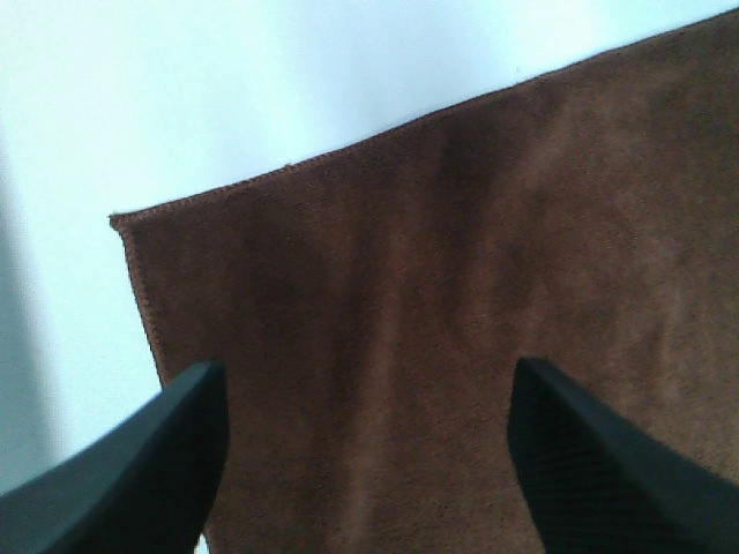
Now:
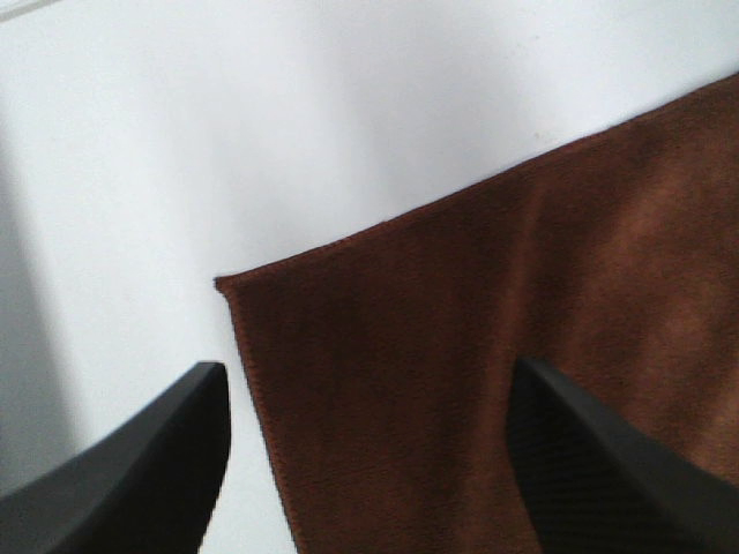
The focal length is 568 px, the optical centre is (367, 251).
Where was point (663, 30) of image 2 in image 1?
out of view
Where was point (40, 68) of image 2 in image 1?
out of view
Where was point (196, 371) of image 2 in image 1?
on the gripper
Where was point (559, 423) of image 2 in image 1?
on the gripper
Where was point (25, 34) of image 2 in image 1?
out of view
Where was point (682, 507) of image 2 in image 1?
on the gripper
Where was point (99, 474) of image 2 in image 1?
on the gripper
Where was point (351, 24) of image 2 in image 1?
out of view
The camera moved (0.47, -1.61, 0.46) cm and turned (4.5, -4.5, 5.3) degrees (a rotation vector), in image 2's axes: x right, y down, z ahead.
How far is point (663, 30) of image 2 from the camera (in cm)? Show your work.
Same point in image 1: out of view, so can't triangulate
Depth ~ 23.4 cm
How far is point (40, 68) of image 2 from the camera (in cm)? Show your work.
Same point in image 1: out of view, so can't triangulate
Depth ~ 24.7 cm
